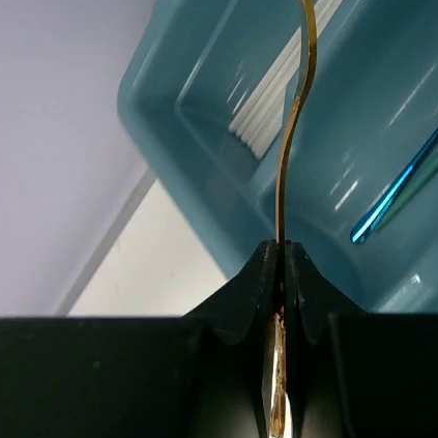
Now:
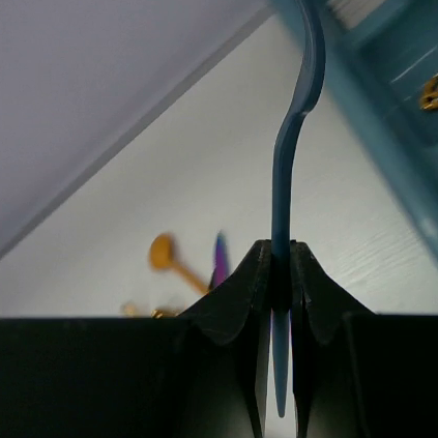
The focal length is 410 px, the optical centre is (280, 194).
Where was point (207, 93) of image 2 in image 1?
[142, 231]
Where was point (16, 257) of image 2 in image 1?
hidden
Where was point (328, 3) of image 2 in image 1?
[230, 128]
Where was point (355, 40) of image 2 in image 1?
[256, 191]
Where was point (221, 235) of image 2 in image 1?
hidden
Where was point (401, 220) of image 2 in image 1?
hidden
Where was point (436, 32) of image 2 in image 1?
[341, 159]
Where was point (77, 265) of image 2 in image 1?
hidden
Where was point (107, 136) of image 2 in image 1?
[62, 284]
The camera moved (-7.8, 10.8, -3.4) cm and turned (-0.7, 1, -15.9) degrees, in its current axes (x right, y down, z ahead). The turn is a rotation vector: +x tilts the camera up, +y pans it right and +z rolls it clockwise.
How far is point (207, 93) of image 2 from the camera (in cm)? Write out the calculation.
Same point in image 1: (142, 231)
Lens distortion: small
Without the rotation = (142, 231) rotated by (0.7, -1, 15.9) degrees = (130, 186)
Parallax in y = 186 − 93 = 93 px
Pixels from centre = 186 − 194 = -8 px
Depth = (focal length × move down − pixels from centre × move ahead) / parallax = (410 × 10.8 − (-8) × (-3.4)) / 93 = (4428 − 27.2) / 93 = 4400.8 / 93 = 47.3 cm
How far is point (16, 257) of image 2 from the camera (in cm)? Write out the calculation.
Same point in image 1: hidden, so can't triangulate
Depth by eye ≈ 65.5 cm
